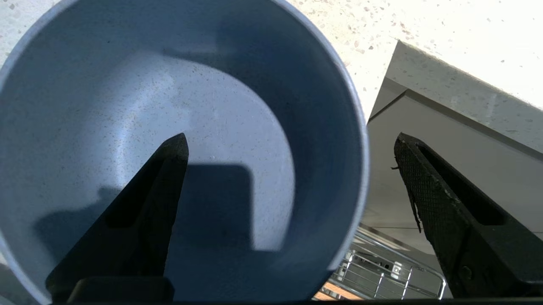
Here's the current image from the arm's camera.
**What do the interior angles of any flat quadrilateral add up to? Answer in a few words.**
360 degrees

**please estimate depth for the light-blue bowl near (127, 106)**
5.7 inches

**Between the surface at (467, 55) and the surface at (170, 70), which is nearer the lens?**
the surface at (170, 70)

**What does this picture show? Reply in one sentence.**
A round blue-grey dish sits on a pale speckled countertop, seen between two black gripper fingers, with cabinet fronts and a metal rack beyond the counter's edge.

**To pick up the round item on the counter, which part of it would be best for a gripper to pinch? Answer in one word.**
Rim

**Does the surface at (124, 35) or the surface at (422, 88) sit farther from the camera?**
the surface at (422, 88)

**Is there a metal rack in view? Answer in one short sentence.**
Yes, part of a metal rack is visible.

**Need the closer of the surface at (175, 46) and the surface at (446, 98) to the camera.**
the surface at (175, 46)

